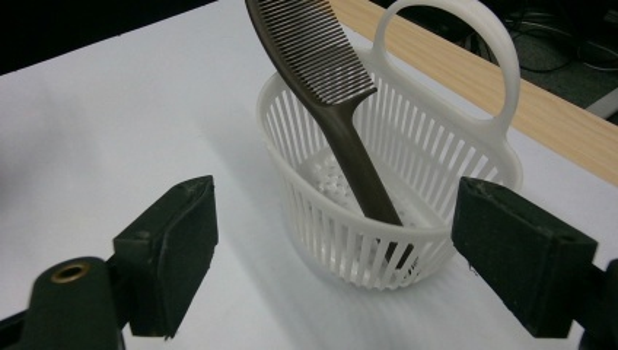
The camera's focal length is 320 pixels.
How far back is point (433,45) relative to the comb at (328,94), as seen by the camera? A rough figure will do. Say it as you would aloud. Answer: nineteen centimetres
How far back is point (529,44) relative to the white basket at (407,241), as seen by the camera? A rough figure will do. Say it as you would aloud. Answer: one hundred thirty-four centimetres
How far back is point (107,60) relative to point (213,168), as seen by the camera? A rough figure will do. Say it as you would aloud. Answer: twelve centimetres
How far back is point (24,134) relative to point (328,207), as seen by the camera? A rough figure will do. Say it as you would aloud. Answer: eighteen centimetres
